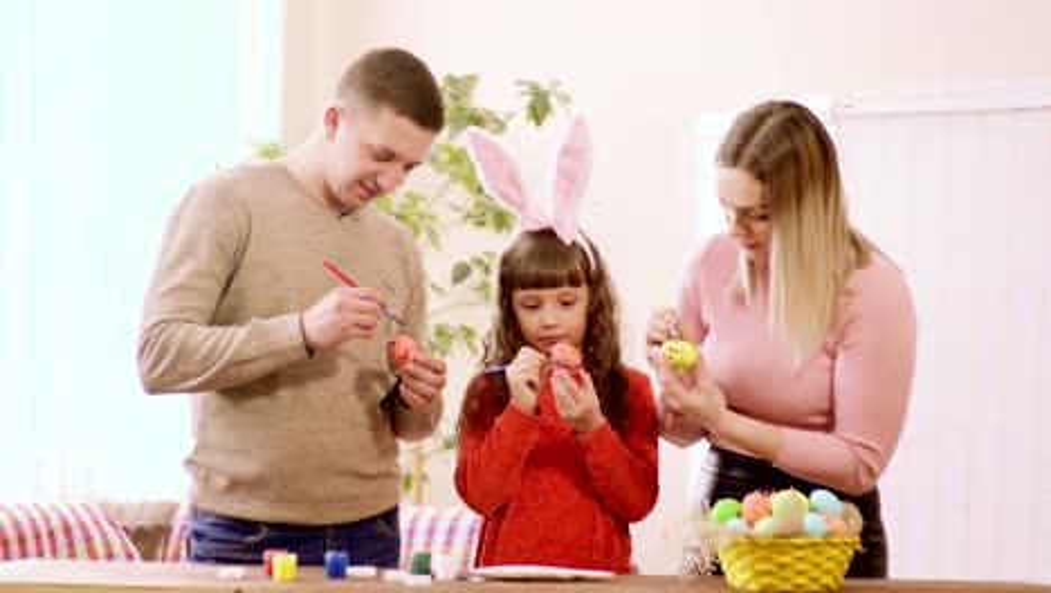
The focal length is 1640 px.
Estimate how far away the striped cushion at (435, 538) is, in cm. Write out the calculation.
Edge pixels: (400, 537), (478, 537)
Real span ≈ 21.7 cm
Span in pixels = 478 - 400 = 78 px
Distance from the camera = focal length × real span / span in pixels = 1640 × 21.7 / 78 = 456.3 cm
